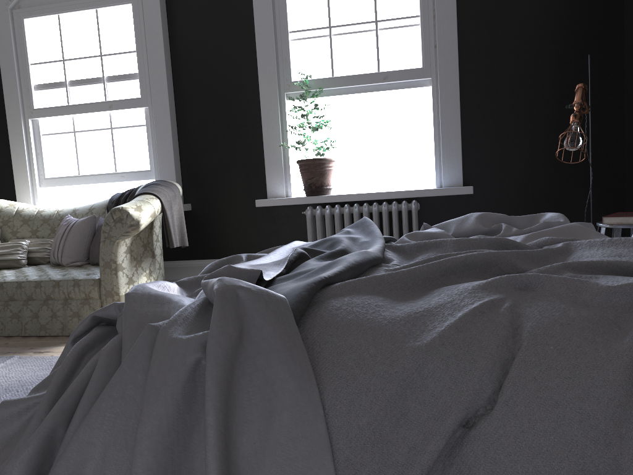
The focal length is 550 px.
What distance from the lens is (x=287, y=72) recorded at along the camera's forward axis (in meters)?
5.17

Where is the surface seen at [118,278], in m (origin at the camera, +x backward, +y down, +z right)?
(-4.04, 0.22, -1.46)

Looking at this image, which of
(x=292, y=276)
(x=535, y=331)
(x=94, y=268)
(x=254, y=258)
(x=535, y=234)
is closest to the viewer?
(x=535, y=331)

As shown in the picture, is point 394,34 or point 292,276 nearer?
point 292,276

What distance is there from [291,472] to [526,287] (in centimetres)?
74

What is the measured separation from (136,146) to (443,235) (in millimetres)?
4163

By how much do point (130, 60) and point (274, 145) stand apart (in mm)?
1721

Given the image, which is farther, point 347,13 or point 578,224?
point 347,13

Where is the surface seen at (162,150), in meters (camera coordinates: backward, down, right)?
(-5.47, -0.98, -1.53)

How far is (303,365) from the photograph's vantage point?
3.92 ft

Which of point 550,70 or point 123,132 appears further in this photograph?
point 123,132

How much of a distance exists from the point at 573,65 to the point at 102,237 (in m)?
4.19

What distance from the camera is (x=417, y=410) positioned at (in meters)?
1.16

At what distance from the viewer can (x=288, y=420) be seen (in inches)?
45.3

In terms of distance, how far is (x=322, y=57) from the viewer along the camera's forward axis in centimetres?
512

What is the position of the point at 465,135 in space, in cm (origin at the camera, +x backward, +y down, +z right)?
(-504, -104, 137)

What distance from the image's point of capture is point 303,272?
1753mm

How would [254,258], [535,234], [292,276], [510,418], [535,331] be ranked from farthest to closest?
[254,258] → [535,234] → [292,276] → [535,331] → [510,418]

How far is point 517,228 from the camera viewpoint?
7.77ft

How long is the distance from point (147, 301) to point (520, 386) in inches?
36.3

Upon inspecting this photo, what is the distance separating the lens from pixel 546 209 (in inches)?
196

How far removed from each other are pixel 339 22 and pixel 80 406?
4.59m

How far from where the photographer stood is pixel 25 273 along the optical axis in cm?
443
